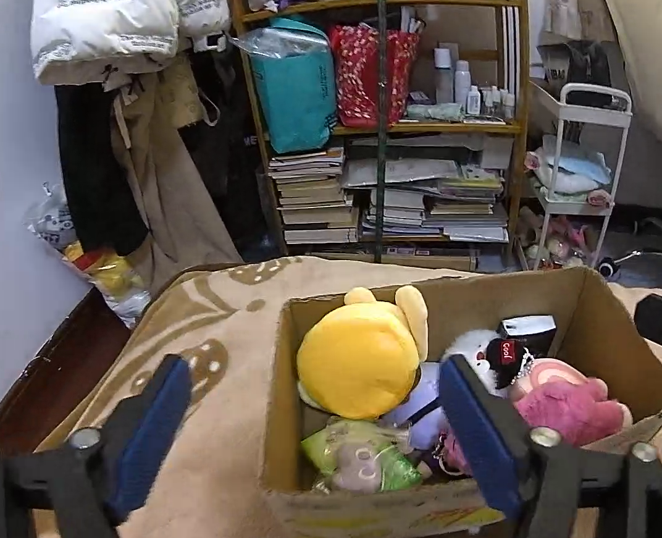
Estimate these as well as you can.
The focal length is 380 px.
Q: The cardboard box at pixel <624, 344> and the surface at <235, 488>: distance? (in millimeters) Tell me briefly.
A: Around 308 millimeters, point to point.
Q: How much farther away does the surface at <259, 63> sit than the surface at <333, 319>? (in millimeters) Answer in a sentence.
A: My estimate is 522 millimeters.
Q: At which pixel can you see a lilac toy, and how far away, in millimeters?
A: <420, 418>, 247 millimeters
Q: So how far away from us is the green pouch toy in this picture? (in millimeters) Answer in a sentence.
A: I'd estimate 220 millimeters.
